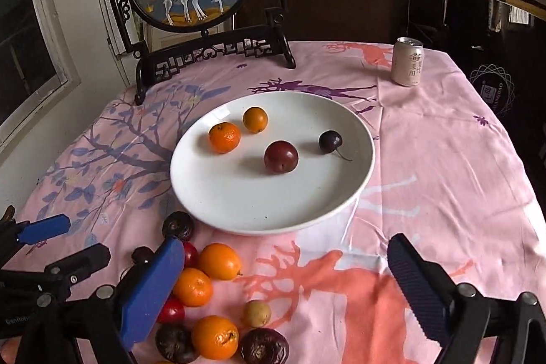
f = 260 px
### What depth would a depth sensor at the camera report for the red plum? Report lengths in cm. Use a full sentence.
The depth of the red plum is 29.4 cm.

### Would you say the mandarin or the white plate is farther from the camera? Use a full sentence.
Of the mandarin and the white plate, the one sitting further away is the mandarin.

### Which object lies further away from the lens, the dark cherry or the drink can? Use a full sentence.
Between the dark cherry and the drink can, the more distant from the lens is the drink can.

### Is the breadth of the red plum smaller than 3 cm?
nope

